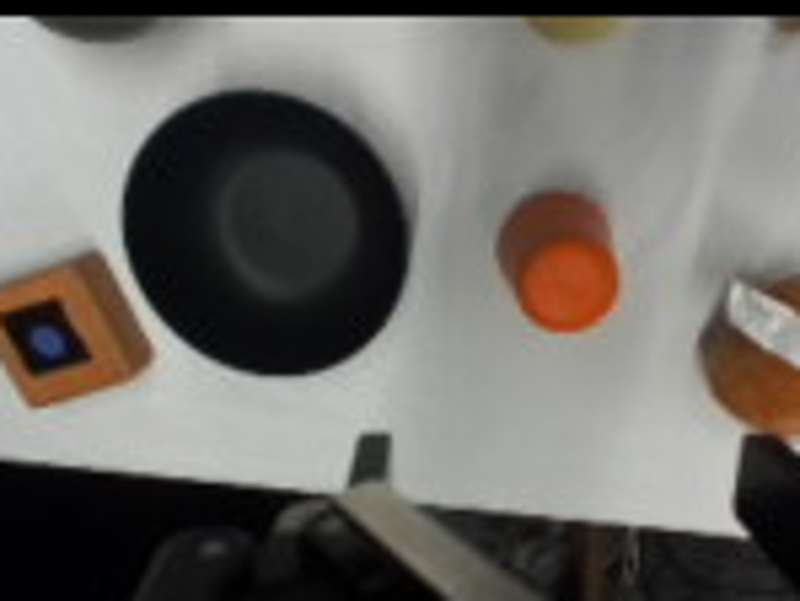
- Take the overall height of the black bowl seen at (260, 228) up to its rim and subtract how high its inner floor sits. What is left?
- 57 millimetres
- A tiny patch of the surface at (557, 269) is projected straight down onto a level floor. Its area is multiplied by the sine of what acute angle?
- 89°
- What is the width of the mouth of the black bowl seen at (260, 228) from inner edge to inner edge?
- 165 millimetres
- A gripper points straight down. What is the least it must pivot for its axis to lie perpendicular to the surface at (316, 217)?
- 2°
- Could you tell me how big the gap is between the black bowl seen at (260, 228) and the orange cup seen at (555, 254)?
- 58 millimetres
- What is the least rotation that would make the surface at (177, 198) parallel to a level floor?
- 61°
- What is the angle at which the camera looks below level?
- 71°
